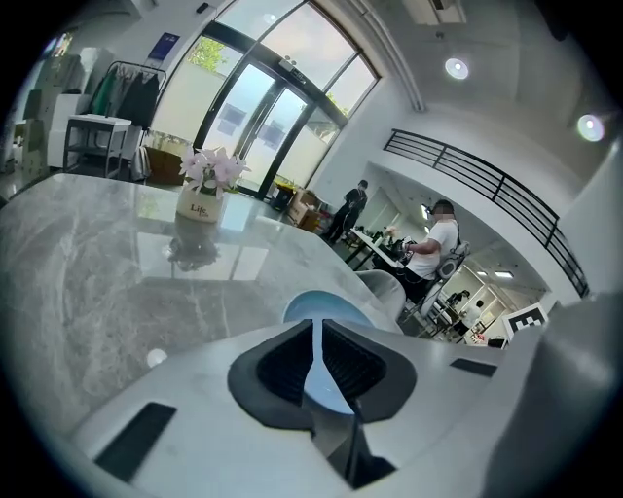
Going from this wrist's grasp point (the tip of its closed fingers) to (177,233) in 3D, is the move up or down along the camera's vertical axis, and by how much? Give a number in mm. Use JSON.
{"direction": "up", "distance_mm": 85}

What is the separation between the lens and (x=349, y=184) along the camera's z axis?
3779 mm

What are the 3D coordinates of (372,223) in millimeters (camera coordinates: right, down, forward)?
(2323, -1018, 5617)

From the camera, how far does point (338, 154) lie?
3070 mm

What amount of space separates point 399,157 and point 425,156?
65.8 centimetres

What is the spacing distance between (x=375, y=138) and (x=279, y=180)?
9.093 ft

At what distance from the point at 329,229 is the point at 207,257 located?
10.722 ft

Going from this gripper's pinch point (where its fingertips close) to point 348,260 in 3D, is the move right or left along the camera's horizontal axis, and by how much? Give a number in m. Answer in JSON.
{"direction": "right", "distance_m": 0.424}

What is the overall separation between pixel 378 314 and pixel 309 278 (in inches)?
10.47

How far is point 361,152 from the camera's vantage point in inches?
129.95

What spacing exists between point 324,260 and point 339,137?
3.621 meters

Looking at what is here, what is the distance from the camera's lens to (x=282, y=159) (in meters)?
2.759

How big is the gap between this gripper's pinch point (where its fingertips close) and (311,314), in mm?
206

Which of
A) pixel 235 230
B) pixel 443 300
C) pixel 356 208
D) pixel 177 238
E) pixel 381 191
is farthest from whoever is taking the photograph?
pixel 381 191

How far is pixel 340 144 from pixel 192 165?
358.4 centimetres

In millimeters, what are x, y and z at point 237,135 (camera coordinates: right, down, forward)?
(-1376, -2017, 2058)

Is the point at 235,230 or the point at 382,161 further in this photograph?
the point at 382,161

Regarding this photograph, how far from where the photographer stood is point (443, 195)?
7.703ft

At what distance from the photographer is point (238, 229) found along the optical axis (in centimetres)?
40.8

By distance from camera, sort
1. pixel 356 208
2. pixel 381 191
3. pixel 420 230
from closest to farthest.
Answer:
pixel 356 208 → pixel 381 191 → pixel 420 230

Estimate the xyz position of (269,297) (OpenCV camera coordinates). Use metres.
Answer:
(-0.089, 0.096, 0.276)

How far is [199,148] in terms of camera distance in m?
1.832

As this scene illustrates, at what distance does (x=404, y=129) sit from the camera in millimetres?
3036

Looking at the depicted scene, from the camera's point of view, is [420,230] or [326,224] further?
[420,230]

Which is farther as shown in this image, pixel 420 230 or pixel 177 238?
pixel 420 230

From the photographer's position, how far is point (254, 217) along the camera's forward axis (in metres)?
0.537

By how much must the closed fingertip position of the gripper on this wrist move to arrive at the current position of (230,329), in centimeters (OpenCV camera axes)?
(-13.1, 6.5, 7.2)
